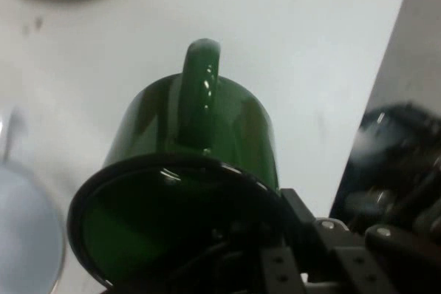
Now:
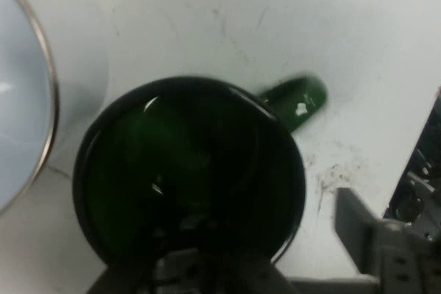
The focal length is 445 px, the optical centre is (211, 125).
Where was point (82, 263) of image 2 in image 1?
out of view
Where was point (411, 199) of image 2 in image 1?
out of view
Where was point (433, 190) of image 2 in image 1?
out of view
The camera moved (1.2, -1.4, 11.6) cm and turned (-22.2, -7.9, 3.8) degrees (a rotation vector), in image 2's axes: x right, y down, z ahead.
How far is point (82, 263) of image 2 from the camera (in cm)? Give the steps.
In image 1: out of view, so can't triangulate
Depth by eye ≈ 27.0 cm
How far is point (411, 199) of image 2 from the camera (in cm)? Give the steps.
In image 1: out of view, so can't triangulate
Depth by eye ≈ 62.8 cm
